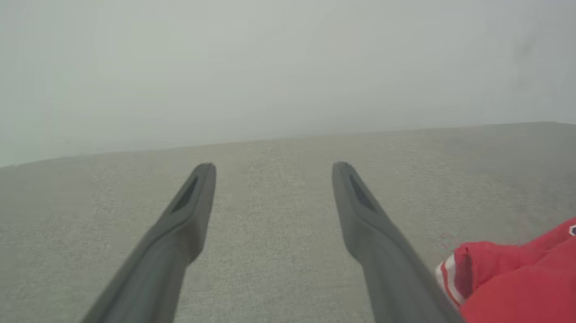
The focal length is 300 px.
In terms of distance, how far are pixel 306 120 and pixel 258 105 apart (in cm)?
11.5

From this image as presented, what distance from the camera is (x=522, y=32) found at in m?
0.665

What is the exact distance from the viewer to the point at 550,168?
0.382 metres

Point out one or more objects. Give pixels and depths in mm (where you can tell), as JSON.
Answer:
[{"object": "grey cushion", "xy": [273, 281], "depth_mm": 238}, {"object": "garment", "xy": [558, 299]}]

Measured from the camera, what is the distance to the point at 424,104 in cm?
70.9

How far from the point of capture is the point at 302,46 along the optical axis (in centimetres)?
58.9

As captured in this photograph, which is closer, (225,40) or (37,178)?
(37,178)

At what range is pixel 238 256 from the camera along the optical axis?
258 millimetres

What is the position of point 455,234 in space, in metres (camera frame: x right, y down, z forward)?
(0.158, 0.069, 0.281)

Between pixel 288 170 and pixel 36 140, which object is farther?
pixel 36 140

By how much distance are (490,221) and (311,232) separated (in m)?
0.180

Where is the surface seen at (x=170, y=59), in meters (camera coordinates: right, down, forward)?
(-0.224, -0.197, 0.557)

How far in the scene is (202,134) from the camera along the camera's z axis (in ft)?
2.114

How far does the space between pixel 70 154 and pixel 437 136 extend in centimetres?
71.7

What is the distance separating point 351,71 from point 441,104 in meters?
0.259

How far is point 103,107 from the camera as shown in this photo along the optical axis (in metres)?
0.580

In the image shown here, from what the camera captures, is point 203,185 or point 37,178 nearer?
point 203,185

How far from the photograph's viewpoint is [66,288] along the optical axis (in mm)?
228
